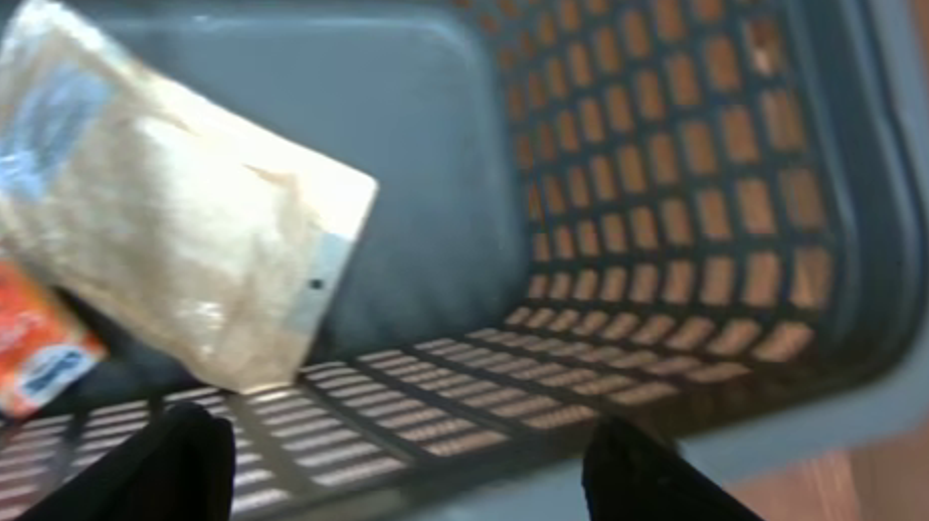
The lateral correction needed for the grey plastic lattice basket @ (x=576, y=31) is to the right.
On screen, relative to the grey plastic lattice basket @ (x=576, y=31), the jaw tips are lower.
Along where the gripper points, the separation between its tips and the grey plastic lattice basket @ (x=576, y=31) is 32.5 centimetres.
